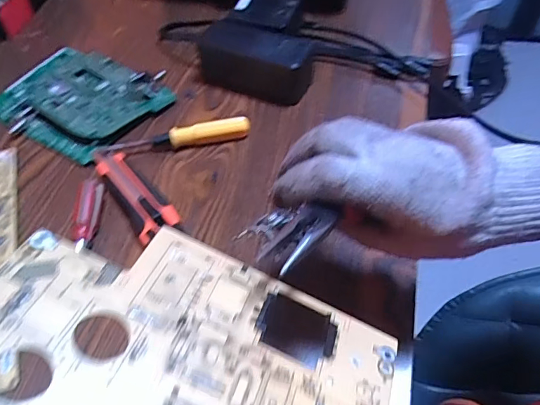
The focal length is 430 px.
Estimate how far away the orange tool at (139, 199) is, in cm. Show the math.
Edges: (98, 153), (151, 240)
Real size parallel to the image plane: about 10.0 cm
Size in pixels = sqrt((151 - 98)^2 + (240 - 153)^2) = 102 px
Depth = focal length * real size / size in pixels = 430 * 10.0 / 102 = 42.2 cm
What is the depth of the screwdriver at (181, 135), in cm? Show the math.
Edges: (95, 152), (250, 126)
Real size parallel to the image plane: about 17.0 cm
Size in pixels = sqrt((250 - 95)^2 + (152 - 126)^2) = 157 px
Depth = focal length * real size / size in pixels = 430 * 17.0 / 157 = 46.6 cm
